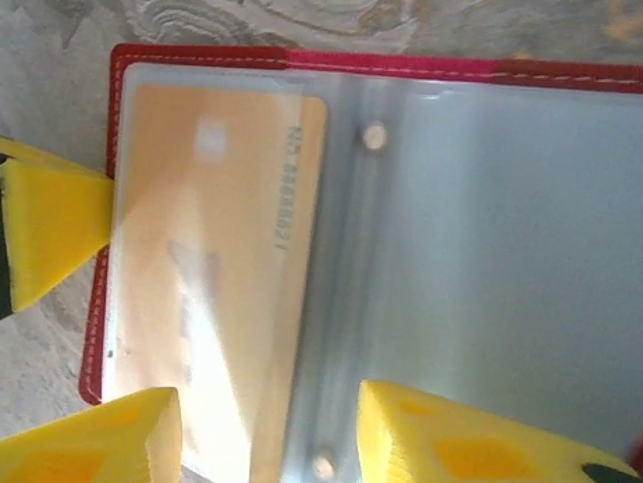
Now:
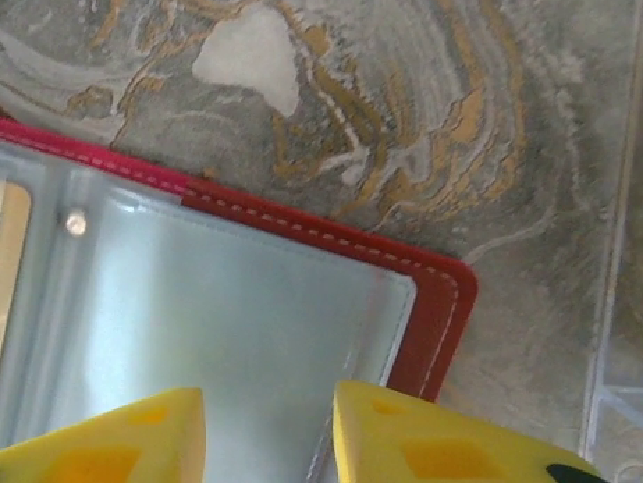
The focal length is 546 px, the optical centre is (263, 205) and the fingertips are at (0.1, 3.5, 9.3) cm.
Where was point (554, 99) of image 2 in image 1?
out of view
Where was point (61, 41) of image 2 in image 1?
out of view
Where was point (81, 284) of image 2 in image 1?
[384, 195]
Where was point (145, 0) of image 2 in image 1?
out of view
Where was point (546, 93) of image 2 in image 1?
out of view
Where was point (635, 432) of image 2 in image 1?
out of view
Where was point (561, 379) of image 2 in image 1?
out of view
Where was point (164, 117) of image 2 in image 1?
[461, 8]
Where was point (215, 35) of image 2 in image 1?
out of view
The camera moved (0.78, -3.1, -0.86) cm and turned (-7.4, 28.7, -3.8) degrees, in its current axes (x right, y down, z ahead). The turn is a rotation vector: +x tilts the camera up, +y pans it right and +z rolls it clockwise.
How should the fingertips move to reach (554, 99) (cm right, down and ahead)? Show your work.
In image 1: out of view, so can't triangulate
Depth by eye ≈ 9.8 cm
Right of the camera = (x - centre x) · depth / focal length = (554 - 263) · 9.8 / 546 = 5.2 cm
Down from the camera = (y - centre y) · depth / focal length = (99 - 205) · 9.8 / 546 = -1.9 cm
Offset = (right, down, depth) - fingertips = (5.2, -1.9, 9.8) - (0.1, 3.5, 9.3) = (5.1, -5.4, 0.5) cm
If I closed now, would that point be between the fingertips? no
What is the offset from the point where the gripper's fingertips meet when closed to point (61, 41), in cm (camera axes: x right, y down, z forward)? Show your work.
In image 1: out of view, so can't triangulate
Depth by eye ≈ 10.8 cm
Right of the camera = (x - centre x) · depth / focal length = (61 - 263) · 10.8 / 546 = -4.0 cm
Down from the camera = (y - centre y) · depth / focal length = (41 - 205) · 10.8 / 546 = -3.2 cm
Offset = (right, down, depth) - fingertips = (-4.0, -3.2, 10.8) - (0.1, 3.5, 9.3) = (-4.1, -6.7, 1.5) cm
If I closed now, would that point be between the fingertips? no
